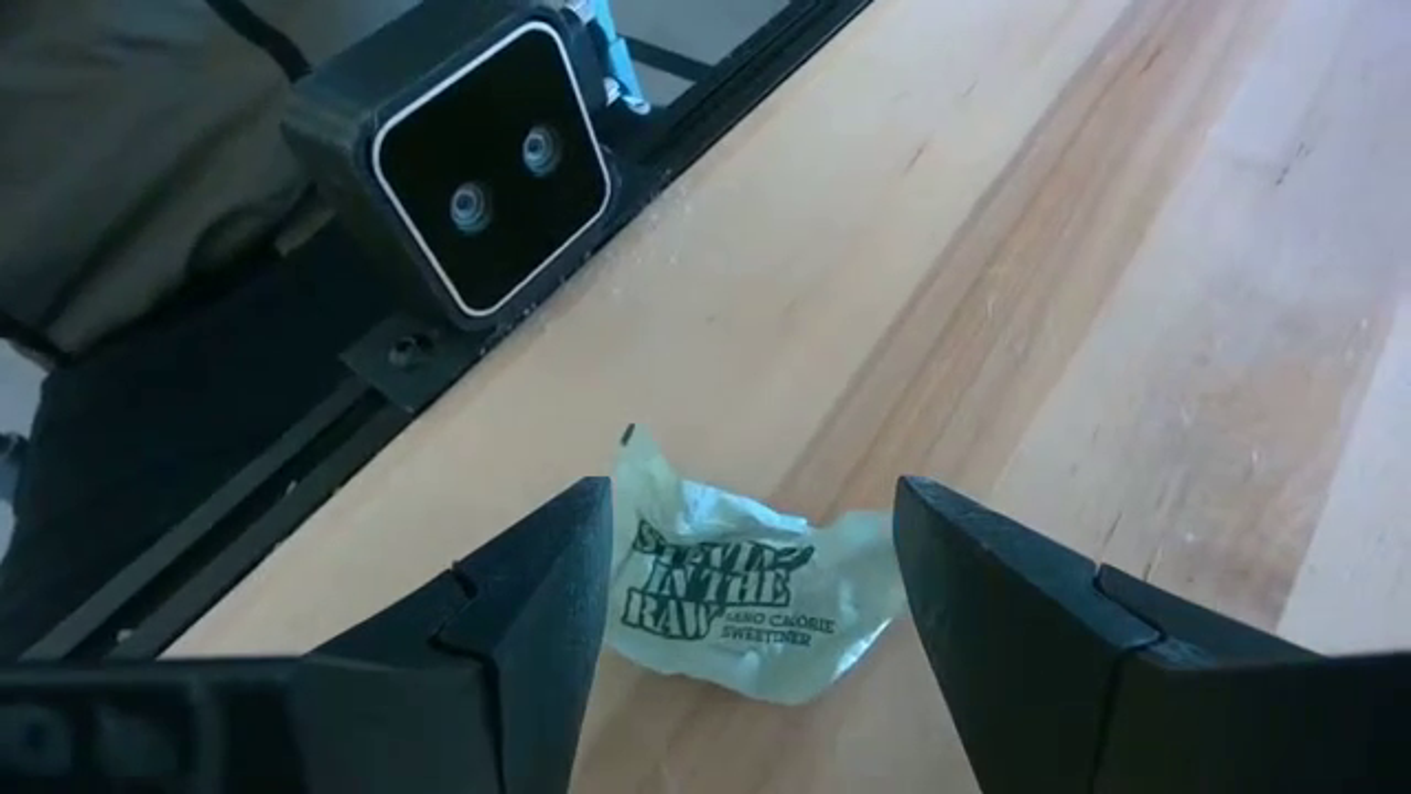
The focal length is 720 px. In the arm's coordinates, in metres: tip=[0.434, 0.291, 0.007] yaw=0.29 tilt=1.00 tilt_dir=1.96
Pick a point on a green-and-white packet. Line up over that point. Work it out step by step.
Green-and-white packet: at (739, 589)
Where the gripper would land: (773, 534)
Gap right in the image: about -0.006 m
Gap up in the image: about -0.009 m
Image right, in the arm's axes = (cos(yaw), sin(yaw)) = (cos(0.29), sin(0.29)) = (0.958, 0.286)
Image up, in the arm's axes = (-sin(yaw), cos(yaw)) = (-0.286, 0.958)
Move = gap right * image right + gap up * image up = -0.006 * (0.958, 0.286) + (-0.009) * (-0.286, 0.958) = (-0.003, -0.010) m
New position = tip + move = (0.434, 0.291) + (-0.003, -0.010) = (0.431, 0.281) m
Distance to move = sqrt((-0.003)^2 + (-0.010)^2) = 0.010 m
Lined up before the move (within 0.02 m)? 0.010 < 0.02, so yes
